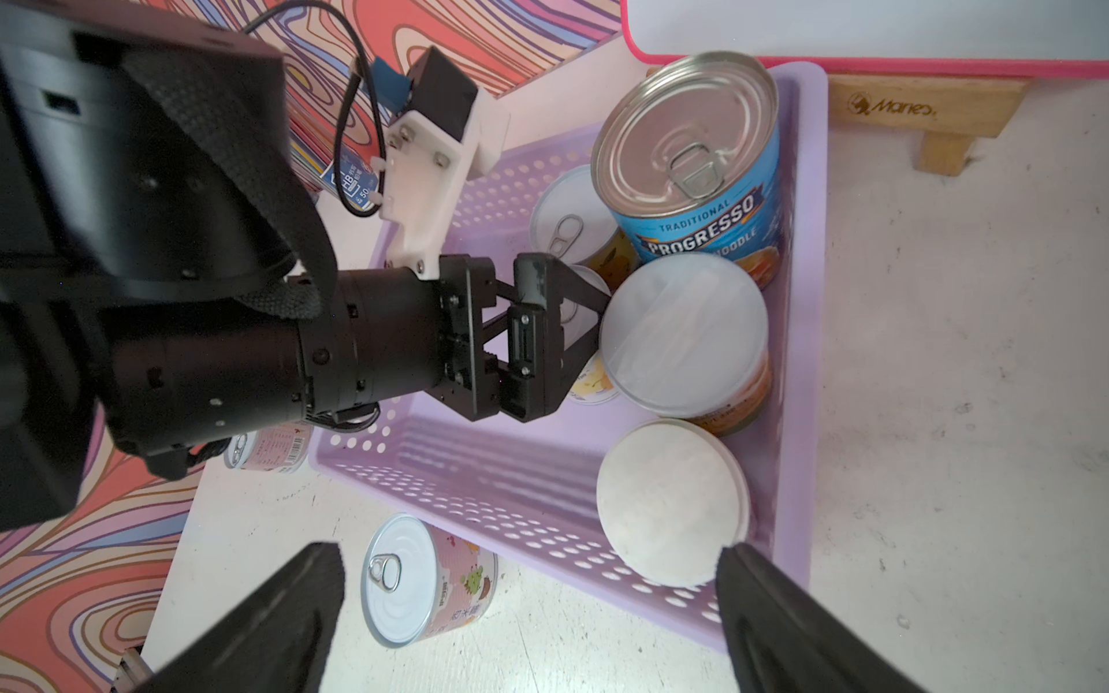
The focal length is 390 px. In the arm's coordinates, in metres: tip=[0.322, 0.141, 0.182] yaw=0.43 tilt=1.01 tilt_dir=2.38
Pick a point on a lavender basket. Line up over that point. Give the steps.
Lavender basket: at (479, 479)
Where the gripper would land: (651, 556)
Offset right in the picture ≈ -0.161 m
Offset up in the picture ≈ 0.049 m
Picture right, in the arm's axes = (cos(yaw), sin(yaw)) = (cos(0.43), sin(0.43)) = (0.909, 0.417)
Picture up, in the arm's axes = (-sin(yaw), cos(yaw)) = (-0.417, 0.909)
Move = offset right × picture right + offset up × picture up = -0.161 × (0.909, 0.417) + 0.049 × (-0.417, 0.909) = (-0.167, -0.023) m
Goal = tip + move = (0.322, 0.141) + (-0.167, -0.023) = (0.155, 0.118) m
Distance to move = √((-0.167)² + (-0.023)²) = 0.169 m
Lined up before the move (within 0.02 m)? 0.169 ≥ 0.02, so no
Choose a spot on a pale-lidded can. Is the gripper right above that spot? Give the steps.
Pale-lidded can: at (673, 497)
Where the gripper would land: (651, 556)
Offset right in the picture ≈ 0.012 m
Offset up in the picture ≈ 0.022 m
Picture right, in the arm's axes = (cos(yaw), sin(yaw)) = (cos(0.43), sin(0.43)) = (0.909, 0.417)
Picture up, in the arm's axes = (-sin(yaw), cos(yaw)) = (-0.417, 0.909)
Move = offset right × picture right + offset up × picture up = 0.012 × (0.909, 0.417) + 0.022 × (-0.417, 0.909) = (0.002, 0.025) m
Goal = tip + move = (0.322, 0.141) + (0.002, 0.025) = (0.324, 0.166) m
Distance to move = √(0.002² + 0.025²) = 0.025 m
Lined up (within 0.02 m)? 0.025 ≥ 0.02, so no
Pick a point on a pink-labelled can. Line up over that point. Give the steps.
Pink-labelled can: at (420, 582)
Where the gripper would land: (651, 556)
Offset right in the picture ≈ -0.159 m
Offset up in the picture ≈ -0.018 m
Picture right, in the arm's axes = (cos(yaw), sin(yaw)) = (cos(0.43), sin(0.43)) = (0.909, 0.417)
Picture up, in the arm's axes = (-sin(yaw), cos(yaw)) = (-0.417, 0.909)
Move = offset right × picture right + offset up × picture up = -0.159 × (0.909, 0.417) + (-0.018) × (-0.417, 0.909) = (-0.137, -0.083) m
Goal = tip + move = (0.322, 0.141) + (-0.137, -0.083) = (0.185, 0.058) m
Distance to move = √((-0.137)² + (-0.083)²) = 0.160 m
Lined up before the move (within 0.02 m)? 0.160 ≥ 0.02, so no
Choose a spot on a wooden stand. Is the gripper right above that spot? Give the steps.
Wooden stand: at (923, 115)
Where the gripper would land: (651, 556)
Offset right in the picture ≈ 0.152 m
Offset up in the picture ≈ 0.183 m
Picture right, in the arm's axes = (cos(yaw), sin(yaw)) = (cos(0.43), sin(0.43)) = (0.909, 0.417)
Picture up, in the arm's axes = (-sin(yaw), cos(yaw)) = (-0.417, 0.909)
Move = offset right × picture right + offset up × picture up = 0.152 × (0.909, 0.417) + 0.183 × (-0.417, 0.909) = (0.062, 0.230) m
Goal = tip + move = (0.322, 0.141) + (0.062, 0.230) = (0.384, 0.371) m
Distance to move = √(0.062² + 0.230²) = 0.238 m
Lined up (within 0.02 m)? 0.238 ≥ 0.02, so no
